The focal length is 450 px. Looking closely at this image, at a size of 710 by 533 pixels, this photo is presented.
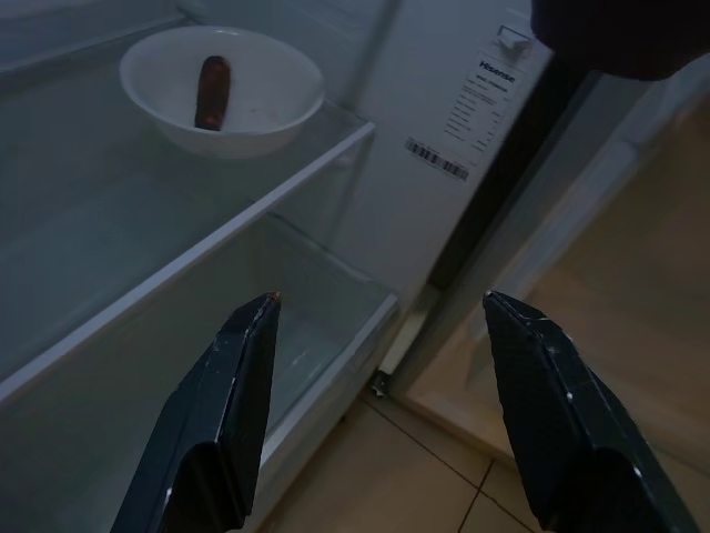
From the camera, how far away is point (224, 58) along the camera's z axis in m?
0.395

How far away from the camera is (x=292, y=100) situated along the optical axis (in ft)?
1.364

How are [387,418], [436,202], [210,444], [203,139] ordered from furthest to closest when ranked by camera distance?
[387,418] > [436,202] > [203,139] > [210,444]

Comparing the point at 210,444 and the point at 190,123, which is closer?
the point at 210,444

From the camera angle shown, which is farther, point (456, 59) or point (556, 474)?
point (456, 59)

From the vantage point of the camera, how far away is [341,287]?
0.614 metres

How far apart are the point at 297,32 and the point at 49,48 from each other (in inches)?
8.23

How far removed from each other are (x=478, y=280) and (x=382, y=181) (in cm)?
14.7

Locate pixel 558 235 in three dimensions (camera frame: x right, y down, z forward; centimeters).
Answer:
(17.3, -2.4, 38.9)

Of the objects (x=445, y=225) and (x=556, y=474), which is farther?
(x=445, y=225)

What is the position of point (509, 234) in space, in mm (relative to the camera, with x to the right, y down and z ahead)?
(142, -27, 425)

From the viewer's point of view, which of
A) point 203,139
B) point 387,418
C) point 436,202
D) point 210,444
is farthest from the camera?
point 387,418

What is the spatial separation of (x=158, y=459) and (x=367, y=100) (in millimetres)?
396

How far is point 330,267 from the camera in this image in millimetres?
601

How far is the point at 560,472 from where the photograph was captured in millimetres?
72

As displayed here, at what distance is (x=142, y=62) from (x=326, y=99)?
160 mm

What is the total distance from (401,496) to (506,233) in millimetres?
561

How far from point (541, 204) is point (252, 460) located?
14.19 inches

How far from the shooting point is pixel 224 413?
0.070 metres

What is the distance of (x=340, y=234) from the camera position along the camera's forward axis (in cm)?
55.2

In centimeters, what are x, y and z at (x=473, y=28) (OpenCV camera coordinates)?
(8.5, -17.5, 33.5)

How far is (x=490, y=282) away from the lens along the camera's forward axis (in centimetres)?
46.7

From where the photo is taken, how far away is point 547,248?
0.402 meters
